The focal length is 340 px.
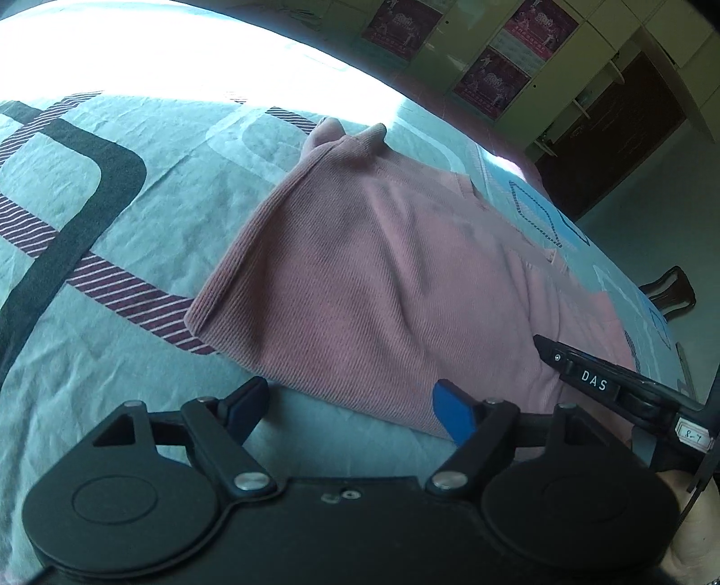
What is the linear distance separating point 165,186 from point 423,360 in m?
0.195

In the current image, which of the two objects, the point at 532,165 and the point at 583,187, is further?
the point at 583,187

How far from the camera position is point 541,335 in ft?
0.882

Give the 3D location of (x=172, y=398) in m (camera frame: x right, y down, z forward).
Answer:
(-0.076, 0.039, 0.123)

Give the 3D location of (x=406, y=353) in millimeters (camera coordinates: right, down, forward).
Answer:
(31, 27, 193)

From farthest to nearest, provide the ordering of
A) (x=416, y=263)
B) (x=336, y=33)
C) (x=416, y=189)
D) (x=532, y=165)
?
(x=336, y=33) > (x=532, y=165) > (x=416, y=189) > (x=416, y=263)

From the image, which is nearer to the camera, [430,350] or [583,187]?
[430,350]

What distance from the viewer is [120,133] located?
0.589 feet

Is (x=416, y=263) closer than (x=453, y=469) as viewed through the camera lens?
No

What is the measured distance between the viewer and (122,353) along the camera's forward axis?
0.123m

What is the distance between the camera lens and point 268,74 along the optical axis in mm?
321

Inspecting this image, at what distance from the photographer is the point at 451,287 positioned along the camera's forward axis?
0.234 m

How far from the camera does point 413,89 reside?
1.348 m

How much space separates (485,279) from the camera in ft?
0.843

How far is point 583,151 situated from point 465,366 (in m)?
3.390

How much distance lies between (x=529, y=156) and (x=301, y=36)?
2180mm

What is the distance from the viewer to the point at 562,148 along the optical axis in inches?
95.54

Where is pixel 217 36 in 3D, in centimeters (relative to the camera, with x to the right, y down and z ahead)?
(-19.4, -38.6, 33.4)

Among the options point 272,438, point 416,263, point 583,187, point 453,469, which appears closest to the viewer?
point 453,469

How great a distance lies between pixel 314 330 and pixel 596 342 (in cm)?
37.4

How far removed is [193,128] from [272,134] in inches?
2.73

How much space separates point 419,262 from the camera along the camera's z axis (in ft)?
0.770

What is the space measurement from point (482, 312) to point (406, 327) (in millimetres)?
73
